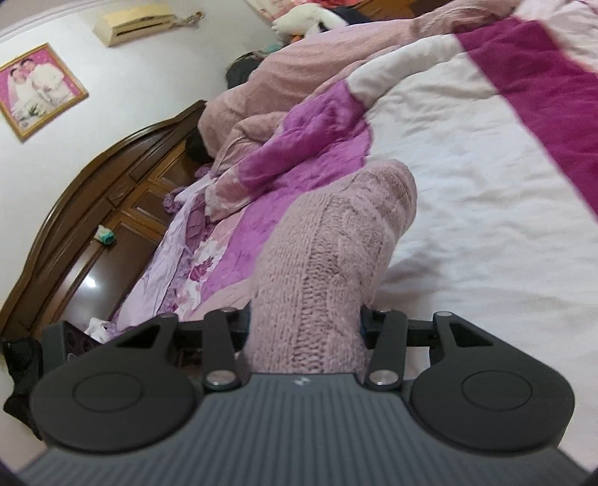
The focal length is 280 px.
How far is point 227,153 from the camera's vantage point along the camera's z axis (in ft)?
3.238

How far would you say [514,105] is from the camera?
0.303 m

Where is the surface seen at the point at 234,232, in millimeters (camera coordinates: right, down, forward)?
(-188, 5, 742)

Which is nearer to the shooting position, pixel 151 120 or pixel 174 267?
pixel 174 267

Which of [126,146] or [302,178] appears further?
[126,146]

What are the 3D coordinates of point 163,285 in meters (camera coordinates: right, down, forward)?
(-0.421, 0.163, 0.749)

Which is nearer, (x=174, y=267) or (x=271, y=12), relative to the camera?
(x=174, y=267)

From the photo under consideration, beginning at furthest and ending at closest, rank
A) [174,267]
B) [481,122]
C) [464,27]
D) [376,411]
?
[174,267]
[464,27]
[481,122]
[376,411]

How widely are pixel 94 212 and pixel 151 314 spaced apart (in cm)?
83.2

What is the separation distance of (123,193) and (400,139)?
1.409m

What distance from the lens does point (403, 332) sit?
78mm

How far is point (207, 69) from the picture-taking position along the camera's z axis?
2199 millimetres

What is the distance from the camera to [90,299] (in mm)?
891

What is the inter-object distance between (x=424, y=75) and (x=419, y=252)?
396 millimetres

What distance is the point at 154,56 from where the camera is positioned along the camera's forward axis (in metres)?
1.737

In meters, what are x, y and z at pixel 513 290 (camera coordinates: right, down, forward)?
(0.168, 0.048, 0.172)

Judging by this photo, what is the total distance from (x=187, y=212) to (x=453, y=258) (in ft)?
2.858

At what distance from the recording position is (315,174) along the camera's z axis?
24.06 inches

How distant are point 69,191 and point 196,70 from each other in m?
1.655

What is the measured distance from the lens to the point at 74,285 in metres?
0.871

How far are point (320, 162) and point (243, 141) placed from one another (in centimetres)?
44.6

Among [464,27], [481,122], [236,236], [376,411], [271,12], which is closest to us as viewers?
[376,411]

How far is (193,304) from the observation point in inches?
23.81
